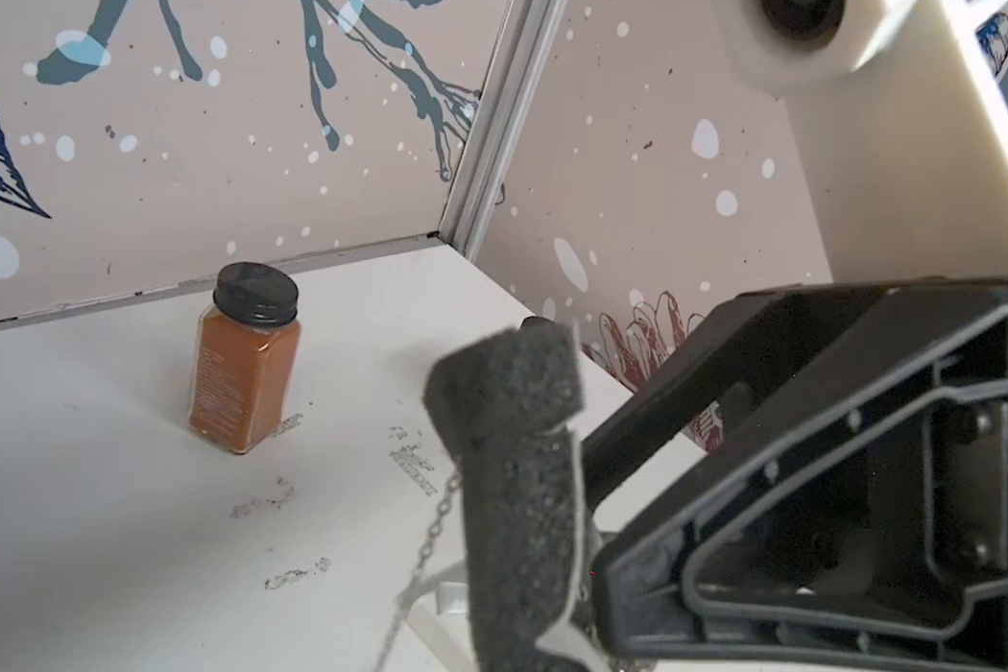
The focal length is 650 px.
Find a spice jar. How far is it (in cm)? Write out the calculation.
Position in the image: (248, 327)
Endpoints: (223, 446), (264, 264)
Size in the image = √((264 - 223)² + (446 - 264)²) = 187 px
Actual size ≈ 11.1 cm
Depth = focal length · actual size / size in the image = 650 · 11.1 / 187 = 38.6 cm
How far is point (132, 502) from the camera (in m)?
0.358
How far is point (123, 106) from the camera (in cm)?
43.0
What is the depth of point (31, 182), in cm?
40.7
